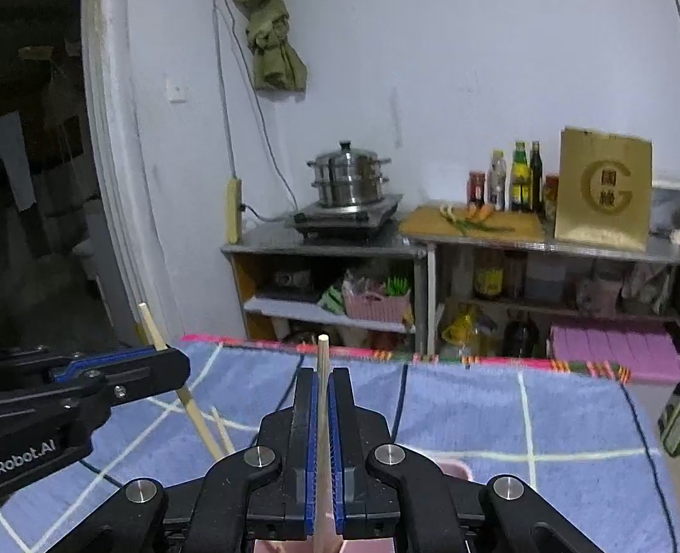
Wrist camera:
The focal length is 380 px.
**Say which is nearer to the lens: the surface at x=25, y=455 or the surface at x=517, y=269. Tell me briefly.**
The closer one is the surface at x=25, y=455.

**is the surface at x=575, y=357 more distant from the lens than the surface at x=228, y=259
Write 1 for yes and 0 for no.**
0

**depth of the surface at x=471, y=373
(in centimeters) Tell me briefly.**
I'd estimate 49.7 cm.

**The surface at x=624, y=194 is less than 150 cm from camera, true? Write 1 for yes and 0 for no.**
1

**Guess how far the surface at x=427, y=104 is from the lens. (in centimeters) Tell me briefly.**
About 137.4 cm from the camera.

